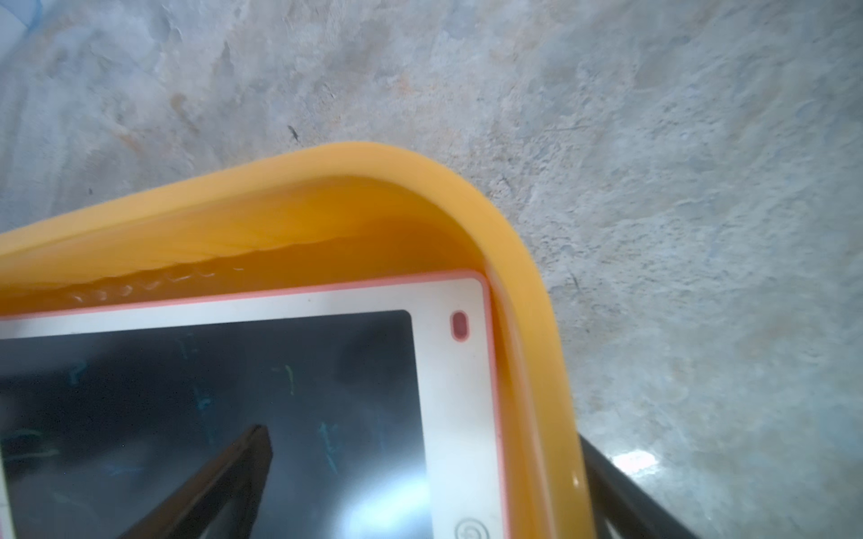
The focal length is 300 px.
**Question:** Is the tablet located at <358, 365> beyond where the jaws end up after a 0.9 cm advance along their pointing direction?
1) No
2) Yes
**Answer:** 2

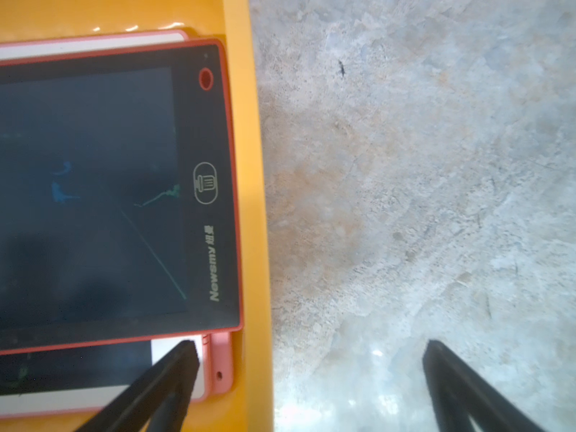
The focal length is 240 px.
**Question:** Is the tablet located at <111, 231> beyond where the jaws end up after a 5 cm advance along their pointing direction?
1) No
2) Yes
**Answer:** 1

